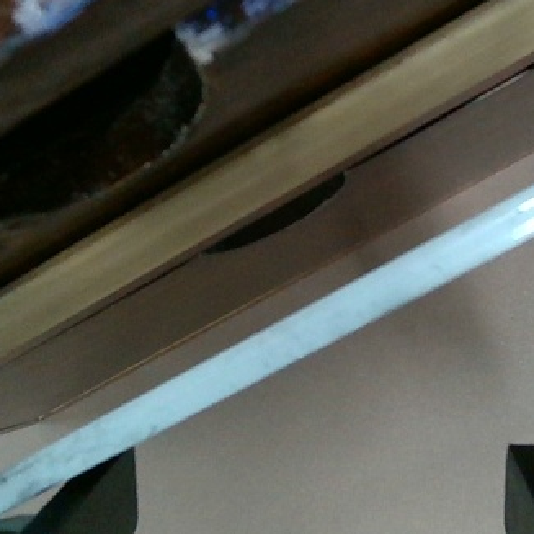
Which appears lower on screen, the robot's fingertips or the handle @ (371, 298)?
the robot's fingertips

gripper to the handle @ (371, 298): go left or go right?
right

